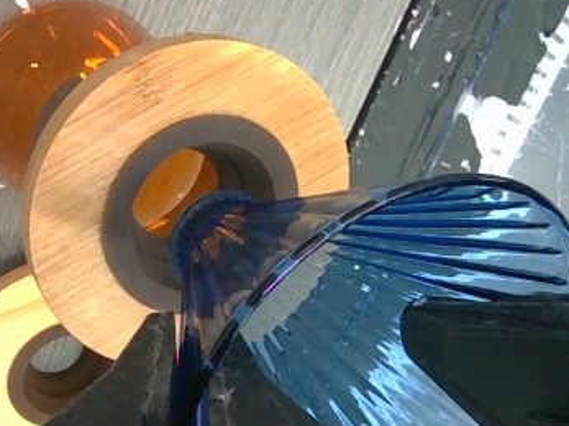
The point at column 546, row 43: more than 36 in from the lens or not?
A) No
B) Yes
A
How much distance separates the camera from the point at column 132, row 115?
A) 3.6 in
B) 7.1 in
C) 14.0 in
B
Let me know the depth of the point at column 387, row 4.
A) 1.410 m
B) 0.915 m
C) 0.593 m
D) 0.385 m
D
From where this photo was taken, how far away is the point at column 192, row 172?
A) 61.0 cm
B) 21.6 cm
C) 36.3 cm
B
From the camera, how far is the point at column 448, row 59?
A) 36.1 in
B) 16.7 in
B
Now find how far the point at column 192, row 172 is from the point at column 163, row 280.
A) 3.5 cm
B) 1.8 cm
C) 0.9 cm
A
